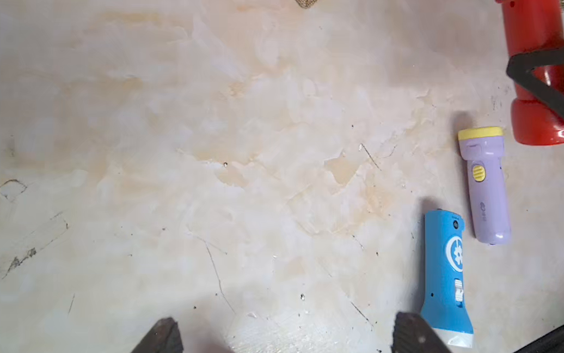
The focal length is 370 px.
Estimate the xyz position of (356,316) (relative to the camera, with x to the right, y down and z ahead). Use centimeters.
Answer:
(6.9, 11.8, 34.9)

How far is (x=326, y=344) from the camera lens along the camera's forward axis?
33.3cm

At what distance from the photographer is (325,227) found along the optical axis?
1.121ft

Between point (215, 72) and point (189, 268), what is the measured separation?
0.149 m

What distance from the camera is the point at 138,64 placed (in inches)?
10.86

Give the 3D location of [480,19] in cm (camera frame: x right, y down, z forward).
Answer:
(27.6, -20.5, 48.6)

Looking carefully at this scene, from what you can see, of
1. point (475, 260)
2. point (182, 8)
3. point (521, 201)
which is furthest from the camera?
point (521, 201)

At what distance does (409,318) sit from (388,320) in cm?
29.2

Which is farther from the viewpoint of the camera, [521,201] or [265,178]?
[521,201]

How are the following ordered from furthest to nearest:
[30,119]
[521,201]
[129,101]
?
[521,201] > [129,101] > [30,119]

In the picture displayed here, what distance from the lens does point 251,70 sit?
1.050 feet

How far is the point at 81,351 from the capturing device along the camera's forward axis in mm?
250

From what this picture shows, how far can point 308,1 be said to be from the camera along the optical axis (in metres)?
0.345

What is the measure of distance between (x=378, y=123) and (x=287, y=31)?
13.1 cm

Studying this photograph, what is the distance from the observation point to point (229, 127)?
306 millimetres

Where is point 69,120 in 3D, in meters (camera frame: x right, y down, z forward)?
(-0.148, -0.038, 0.253)

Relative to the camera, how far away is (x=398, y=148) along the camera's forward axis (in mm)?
392

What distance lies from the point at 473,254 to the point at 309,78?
10.76 inches

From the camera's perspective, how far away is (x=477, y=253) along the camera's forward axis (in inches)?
17.08

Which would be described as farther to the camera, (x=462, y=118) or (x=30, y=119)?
(x=462, y=118)

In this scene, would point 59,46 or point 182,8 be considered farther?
point 182,8

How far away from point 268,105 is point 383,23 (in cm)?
18.0

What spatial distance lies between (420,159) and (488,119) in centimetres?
14.2
